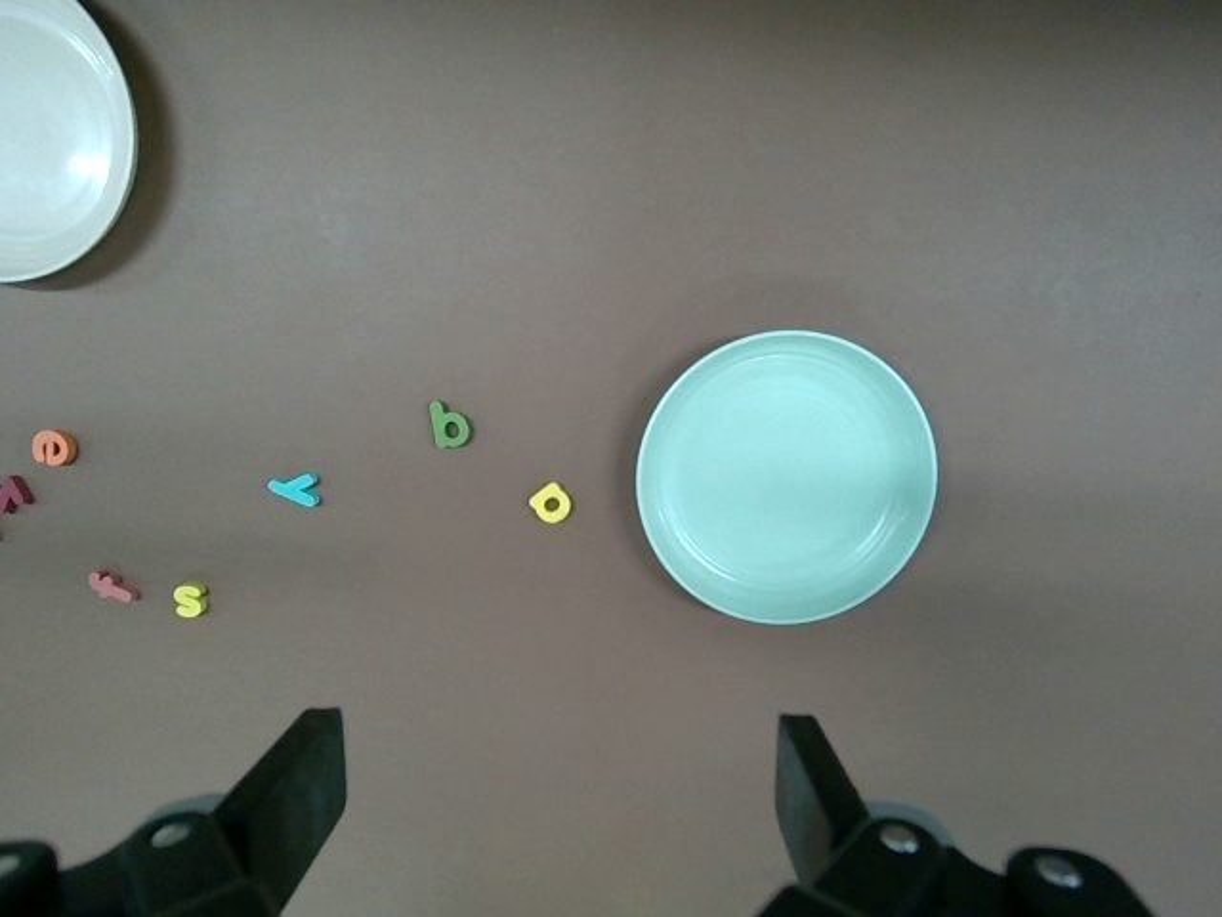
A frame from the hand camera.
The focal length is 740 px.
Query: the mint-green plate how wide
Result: 0.199 metres
